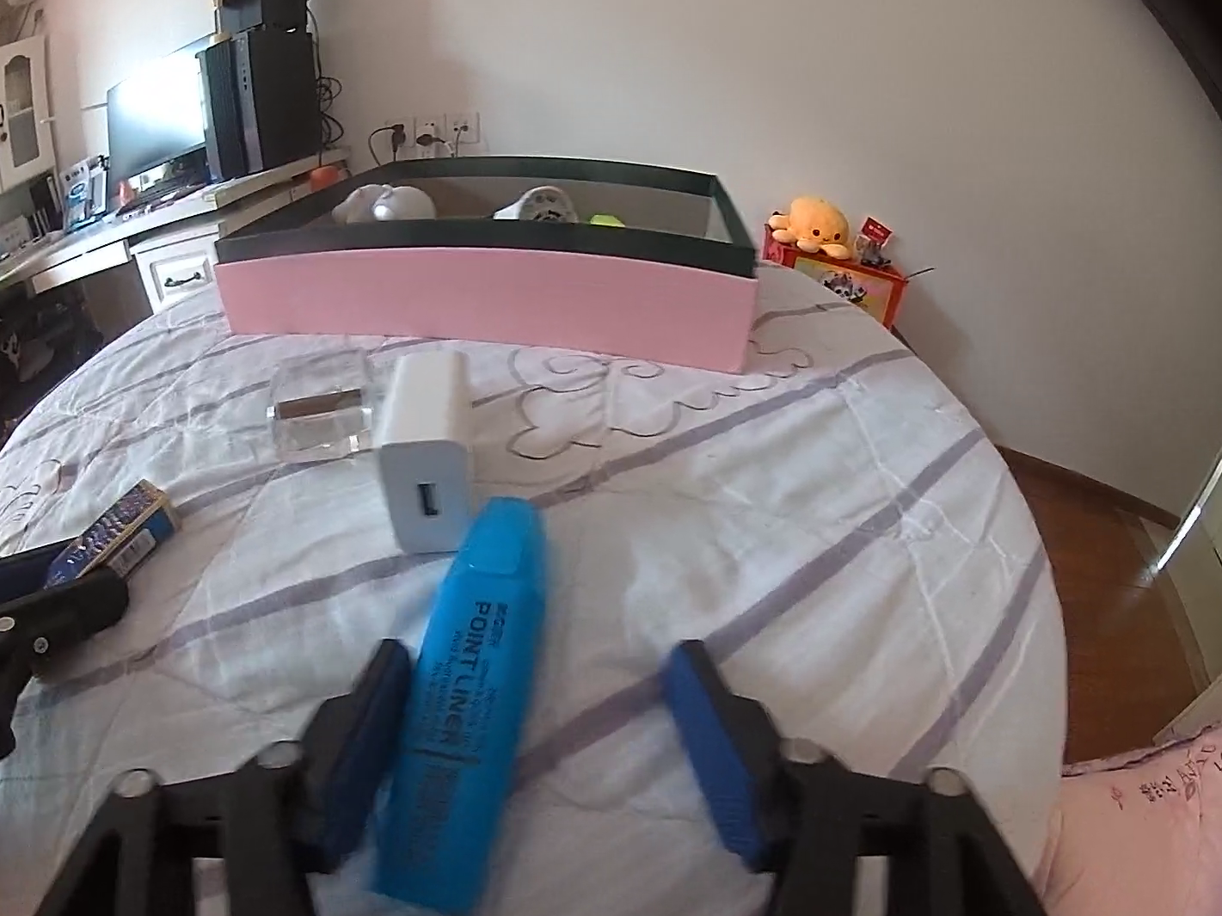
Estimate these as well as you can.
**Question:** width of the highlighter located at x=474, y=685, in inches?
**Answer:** 1.0 inches

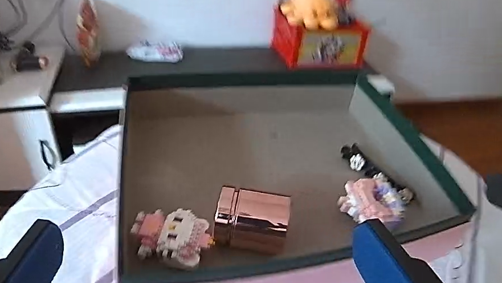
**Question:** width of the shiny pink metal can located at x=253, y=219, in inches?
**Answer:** 2.0 inches

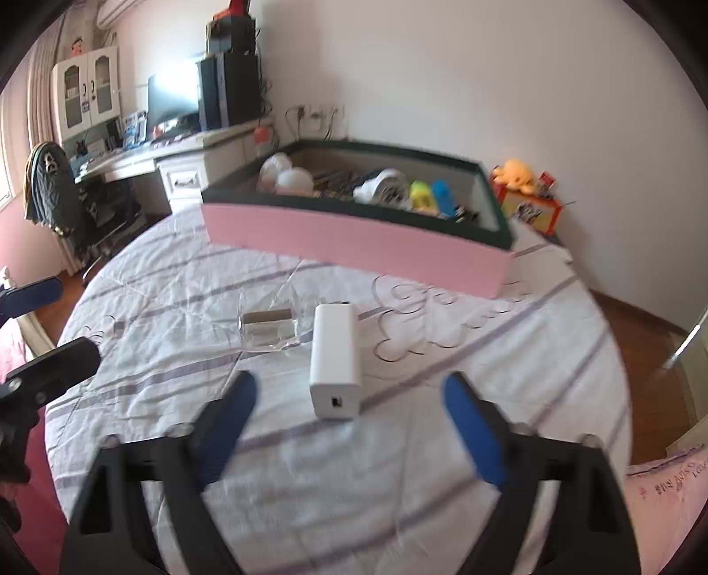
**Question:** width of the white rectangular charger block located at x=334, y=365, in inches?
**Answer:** 0.9 inches

